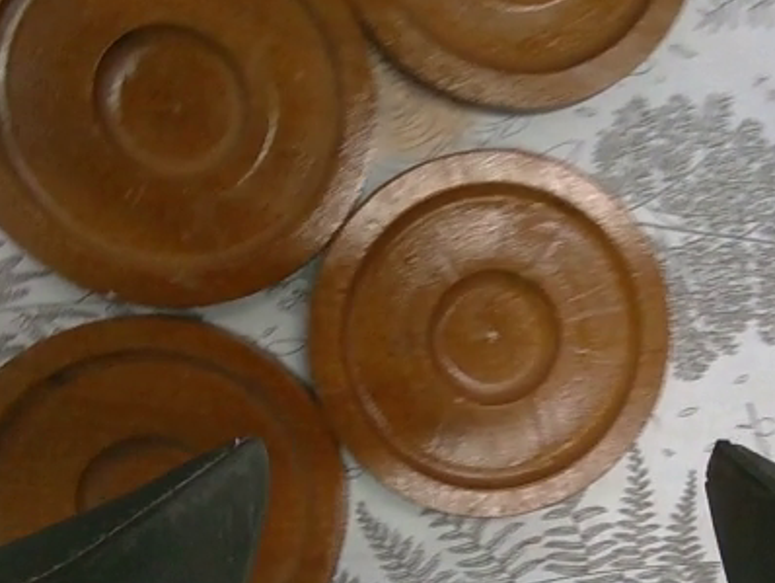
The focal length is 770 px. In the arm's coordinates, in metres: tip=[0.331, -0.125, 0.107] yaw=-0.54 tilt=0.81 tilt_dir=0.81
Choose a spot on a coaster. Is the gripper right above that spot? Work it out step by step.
Coaster: at (491, 328)
Going straight down, the gripper lands at: (430, 400)
Gap right in the picture: about 0.019 m
Gap up in the picture: about 0.022 m
Picture right, in the arm's axes = (cos(yaw), sin(yaw)) = (cos(-0.54), sin(-0.54)) = (0.858, -0.514)
Picture up, in the arm's axes = (-sin(yaw), cos(yaw)) = (0.514, 0.858)
Move = gap right * picture right + gap up * picture up = 0.019 * (0.858, -0.514) + 0.022 * (0.514, 0.858) = (0.028, 0.009) m
New position = tip + move = (0.331, -0.125) + (0.028, 0.009) = (0.359, -0.116) m
Length of the move = sqrt(0.028^2 + 0.009^2) = 0.029 m
Lined up (within 0.02 m)? 0.029 >= 0.02, so no
